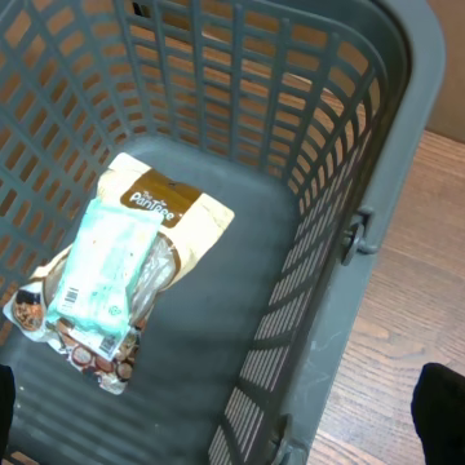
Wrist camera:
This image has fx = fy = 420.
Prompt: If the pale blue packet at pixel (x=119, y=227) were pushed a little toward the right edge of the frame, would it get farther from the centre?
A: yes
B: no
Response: B

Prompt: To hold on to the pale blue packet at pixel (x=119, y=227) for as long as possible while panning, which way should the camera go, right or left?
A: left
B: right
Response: A

